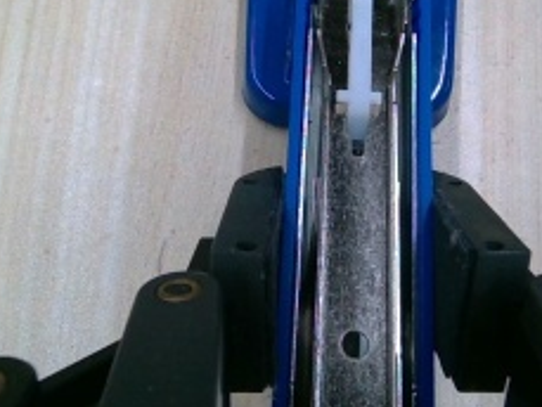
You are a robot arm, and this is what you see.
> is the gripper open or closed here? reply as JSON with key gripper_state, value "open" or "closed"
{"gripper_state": "closed"}
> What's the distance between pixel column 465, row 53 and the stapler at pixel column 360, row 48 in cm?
Best guess: 5.6 cm.
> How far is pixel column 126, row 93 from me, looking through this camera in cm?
I'd say 13.1 cm.
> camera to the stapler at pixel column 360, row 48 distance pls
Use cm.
Approximately 8.7 cm.
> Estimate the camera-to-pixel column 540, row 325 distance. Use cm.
About 6.2 cm from the camera.
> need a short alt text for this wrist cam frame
Open blue stapler between black gripper fingers
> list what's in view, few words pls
blue stapler, black gripper fingers, light wood-look surface
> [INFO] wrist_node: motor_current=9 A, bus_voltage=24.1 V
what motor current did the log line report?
9 A
